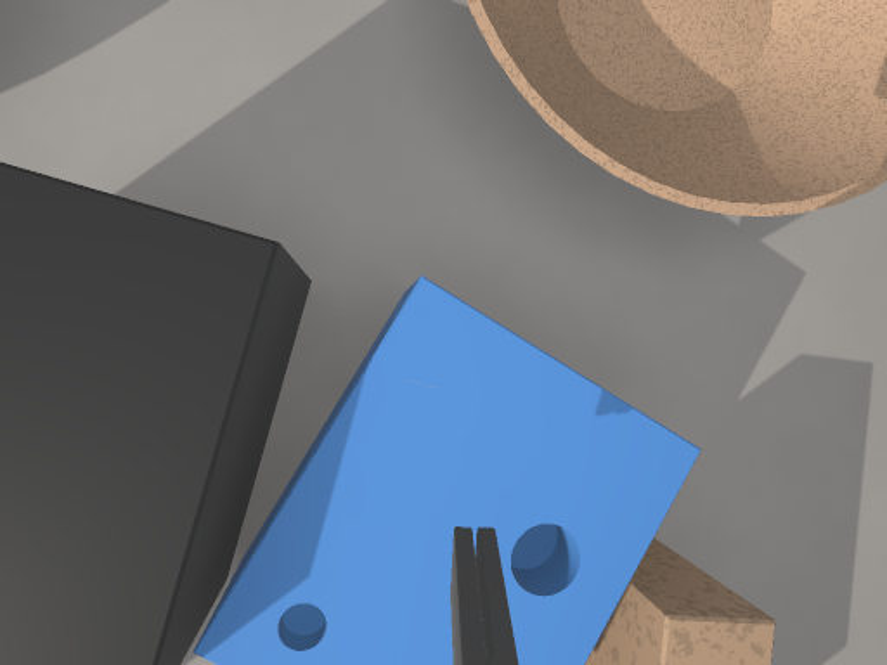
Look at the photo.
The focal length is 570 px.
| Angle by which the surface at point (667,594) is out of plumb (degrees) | 0 |
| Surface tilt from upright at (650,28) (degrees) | 90 |
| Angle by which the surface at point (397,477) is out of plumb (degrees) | 90 |
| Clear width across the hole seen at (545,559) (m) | 0.02 |
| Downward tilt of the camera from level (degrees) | 82 |
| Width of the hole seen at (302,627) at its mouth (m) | 0.01 |
